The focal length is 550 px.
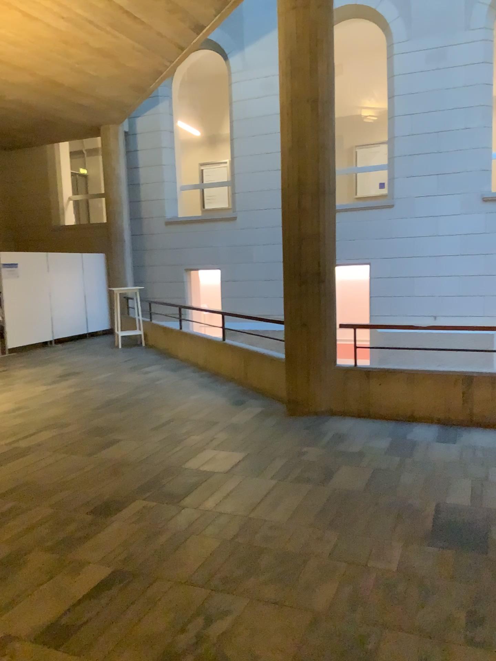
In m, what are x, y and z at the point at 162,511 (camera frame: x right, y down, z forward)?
(-0.53, 1.19, 3.48)

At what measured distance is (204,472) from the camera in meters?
4.11

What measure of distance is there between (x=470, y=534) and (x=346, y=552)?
0.73 meters

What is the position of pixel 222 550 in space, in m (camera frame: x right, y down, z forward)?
(-0.13, 1.23, 2.98)

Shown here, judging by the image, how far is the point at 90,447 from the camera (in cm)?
474

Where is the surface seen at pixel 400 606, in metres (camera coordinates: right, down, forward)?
(0.69, 1.27, 2.46)

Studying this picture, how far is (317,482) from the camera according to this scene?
12.6 feet

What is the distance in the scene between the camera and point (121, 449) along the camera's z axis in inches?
184

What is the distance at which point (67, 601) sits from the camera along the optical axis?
2.57 m

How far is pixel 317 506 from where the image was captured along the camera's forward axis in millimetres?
3479

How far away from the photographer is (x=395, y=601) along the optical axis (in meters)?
2.49

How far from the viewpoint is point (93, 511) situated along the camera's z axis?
351 cm

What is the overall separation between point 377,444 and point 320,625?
95.9 inches

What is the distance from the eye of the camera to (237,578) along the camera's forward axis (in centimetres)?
271
